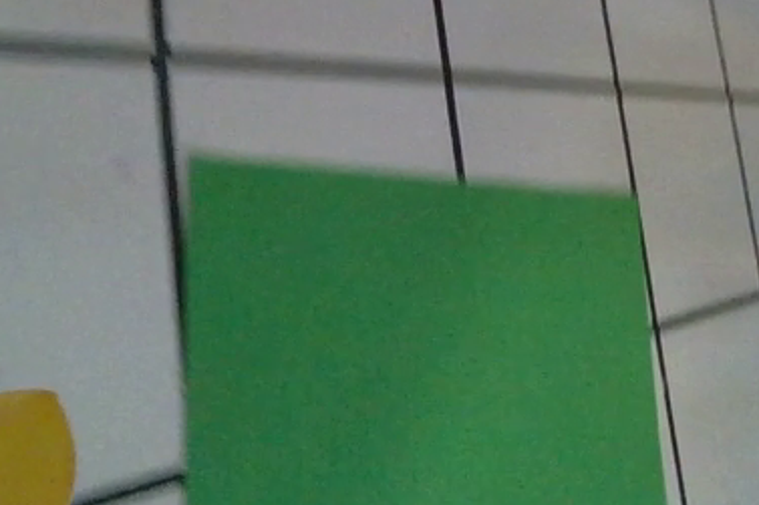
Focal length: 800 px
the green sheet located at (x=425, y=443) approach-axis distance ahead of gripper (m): 0.10
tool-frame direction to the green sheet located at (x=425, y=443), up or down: down
